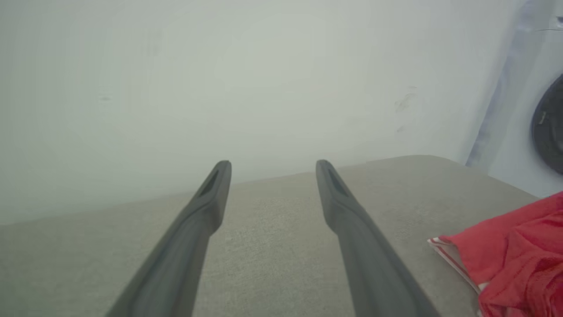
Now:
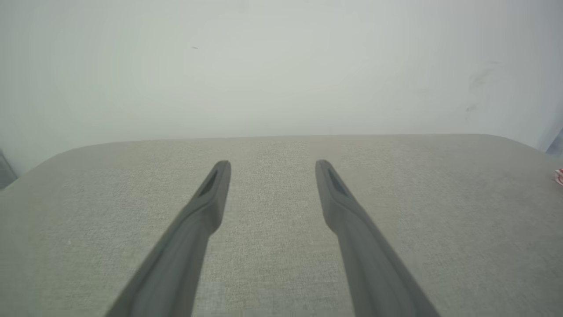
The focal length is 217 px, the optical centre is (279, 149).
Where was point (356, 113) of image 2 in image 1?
[293, 151]
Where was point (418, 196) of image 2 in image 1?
hidden
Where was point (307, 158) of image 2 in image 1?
[235, 222]
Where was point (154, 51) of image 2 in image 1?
[46, 109]
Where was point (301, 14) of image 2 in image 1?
[220, 59]
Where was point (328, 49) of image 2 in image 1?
[254, 92]
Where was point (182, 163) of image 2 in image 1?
[71, 257]
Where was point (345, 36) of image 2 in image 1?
[270, 78]
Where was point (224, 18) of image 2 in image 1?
[131, 67]
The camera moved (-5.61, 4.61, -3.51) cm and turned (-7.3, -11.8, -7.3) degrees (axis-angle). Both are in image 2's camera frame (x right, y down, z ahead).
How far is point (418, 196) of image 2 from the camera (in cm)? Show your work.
Match in image 1: hidden, so can't triangulate
Depth: about 29.4 cm
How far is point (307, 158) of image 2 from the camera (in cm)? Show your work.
Match in image 1: (235, 222)
Lens distortion: small
Without the rotation = (235, 222) rotated by (7.3, 11.8, 7.3) degrees = (274, 188)
Shift in x = 274 - 307 = -33 px
Pixels from centre = 274 - 279 = -5 px
Depth = (focal length * move right - pixels from centre * move ahead) / shift = (217 * (-5.61) - (-5) * (-3.51)) / (-33) = (-1217.37 - 17.55) / (-33) = -1234.92 / (-33) = 37.4 cm
